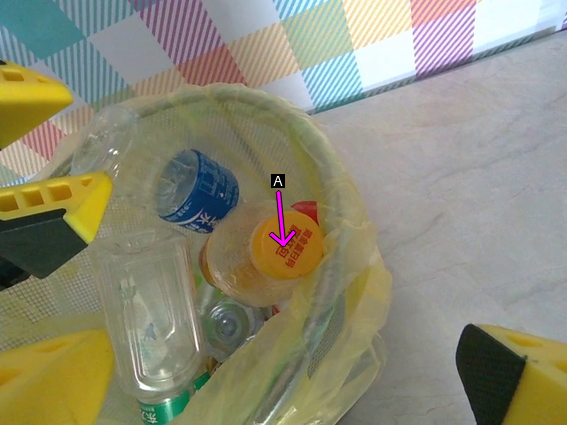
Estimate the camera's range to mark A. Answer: 16.6 centimeters
